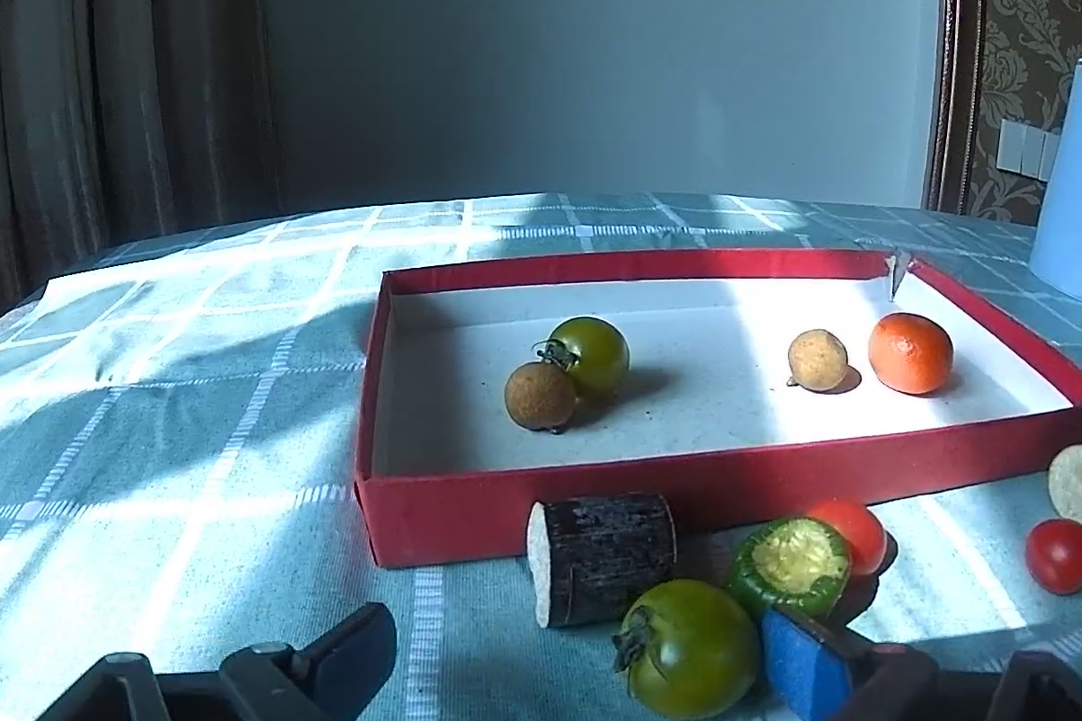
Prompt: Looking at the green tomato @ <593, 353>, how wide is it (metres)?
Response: 0.03m

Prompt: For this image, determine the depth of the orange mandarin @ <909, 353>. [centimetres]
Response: 28cm

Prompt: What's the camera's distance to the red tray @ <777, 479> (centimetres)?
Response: 21cm

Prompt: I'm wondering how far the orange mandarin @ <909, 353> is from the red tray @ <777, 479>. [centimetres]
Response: 13cm

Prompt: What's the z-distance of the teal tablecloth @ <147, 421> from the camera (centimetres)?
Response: 27cm

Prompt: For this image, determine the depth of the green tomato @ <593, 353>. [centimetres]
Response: 26cm

